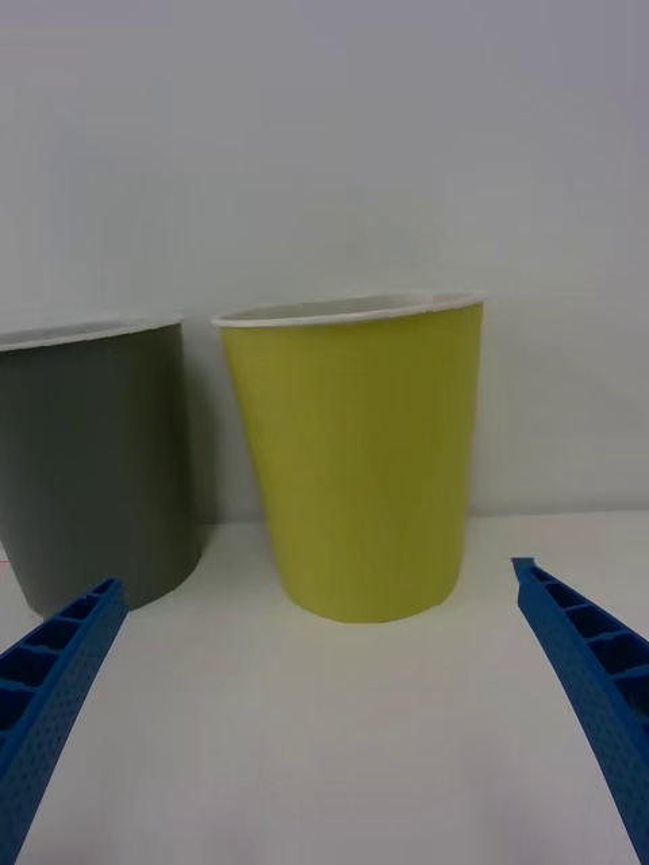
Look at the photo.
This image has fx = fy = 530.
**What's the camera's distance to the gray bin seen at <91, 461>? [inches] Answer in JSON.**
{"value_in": 15.4}

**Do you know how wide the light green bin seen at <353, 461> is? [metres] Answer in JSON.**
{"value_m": 0.160}

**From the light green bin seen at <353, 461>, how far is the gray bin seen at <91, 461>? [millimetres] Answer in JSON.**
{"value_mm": 195}

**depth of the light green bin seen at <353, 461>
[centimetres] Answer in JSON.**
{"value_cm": 35.0}

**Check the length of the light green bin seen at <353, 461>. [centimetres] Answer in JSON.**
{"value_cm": 28.0}

